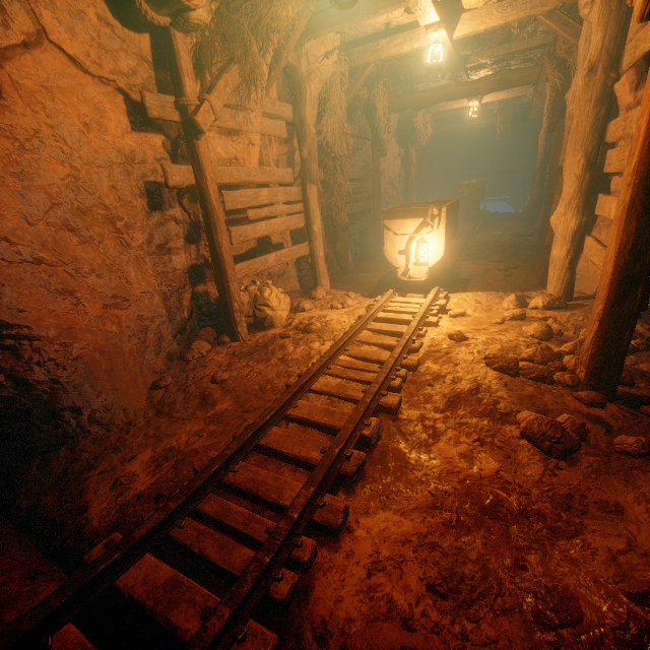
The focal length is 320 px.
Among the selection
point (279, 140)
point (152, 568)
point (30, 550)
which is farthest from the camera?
point (279, 140)

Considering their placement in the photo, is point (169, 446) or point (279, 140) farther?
point (279, 140)

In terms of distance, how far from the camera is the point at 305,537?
1.83 m

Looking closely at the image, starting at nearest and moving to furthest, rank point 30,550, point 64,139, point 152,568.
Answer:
point 152,568
point 30,550
point 64,139

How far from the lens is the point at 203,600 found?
154cm

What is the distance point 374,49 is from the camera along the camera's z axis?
6016 mm

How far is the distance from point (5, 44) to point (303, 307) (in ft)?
14.1

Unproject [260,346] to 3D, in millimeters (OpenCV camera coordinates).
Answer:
(-886, 300, 4465)

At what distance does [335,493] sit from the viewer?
7.33ft

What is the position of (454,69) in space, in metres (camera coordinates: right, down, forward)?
(2.73, -5.39, 6.86)

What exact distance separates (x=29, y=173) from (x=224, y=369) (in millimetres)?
2596

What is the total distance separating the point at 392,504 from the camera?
2107mm

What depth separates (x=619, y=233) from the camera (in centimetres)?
237

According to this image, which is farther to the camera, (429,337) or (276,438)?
(429,337)

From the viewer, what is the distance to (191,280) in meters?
4.95

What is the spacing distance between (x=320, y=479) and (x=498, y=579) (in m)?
1.04

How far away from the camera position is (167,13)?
3205 millimetres

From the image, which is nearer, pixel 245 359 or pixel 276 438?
pixel 276 438

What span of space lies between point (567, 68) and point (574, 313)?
15.9 ft

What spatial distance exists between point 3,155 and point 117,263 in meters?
1.27

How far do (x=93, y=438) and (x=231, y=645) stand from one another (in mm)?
2349

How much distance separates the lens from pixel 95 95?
10.6 ft

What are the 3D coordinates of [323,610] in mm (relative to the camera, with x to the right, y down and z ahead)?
(-8, 1418, 1612)
